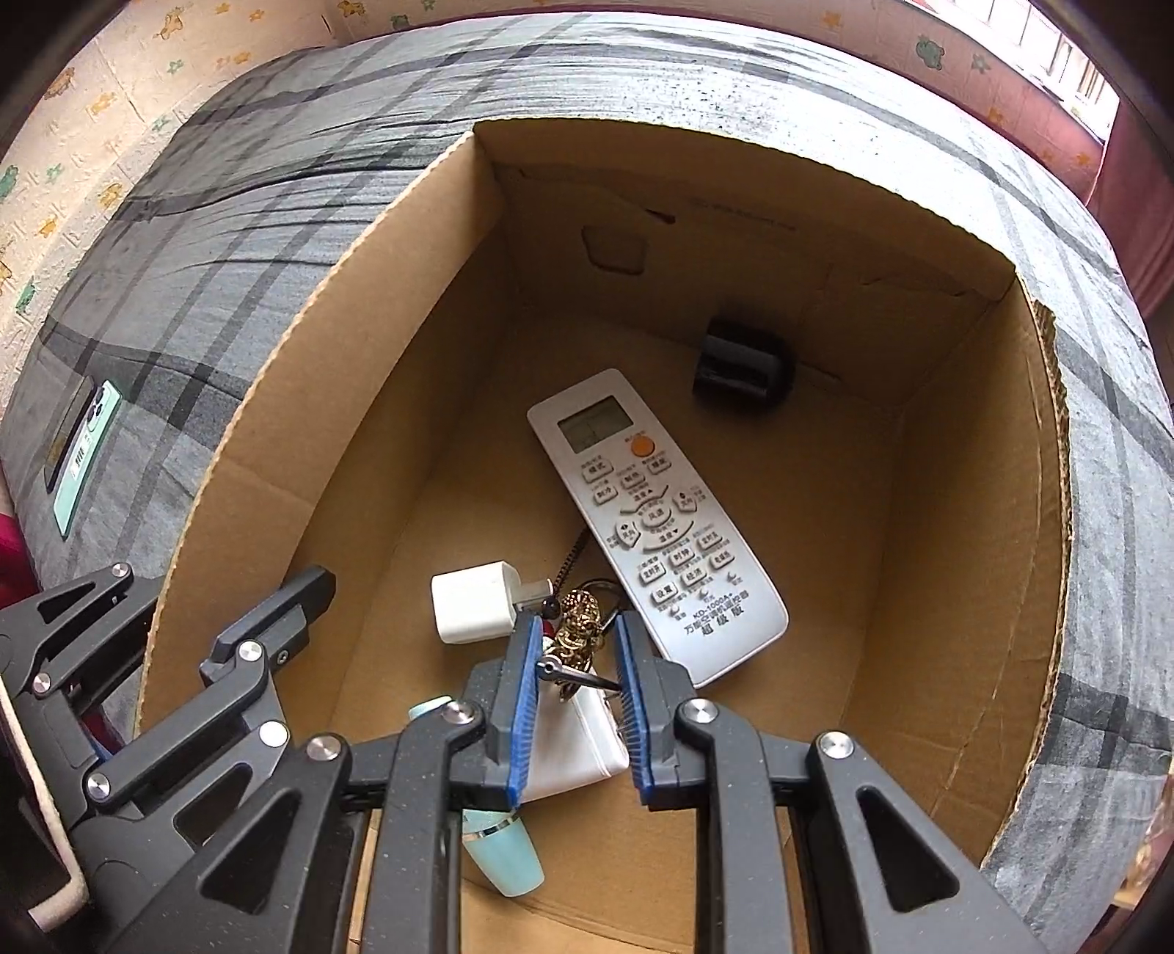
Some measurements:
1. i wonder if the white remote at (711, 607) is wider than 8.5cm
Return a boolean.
False
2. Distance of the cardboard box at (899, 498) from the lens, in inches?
6.7in
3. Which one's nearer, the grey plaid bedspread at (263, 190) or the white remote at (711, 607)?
The white remote
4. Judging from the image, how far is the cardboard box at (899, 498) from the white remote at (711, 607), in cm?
10.9cm
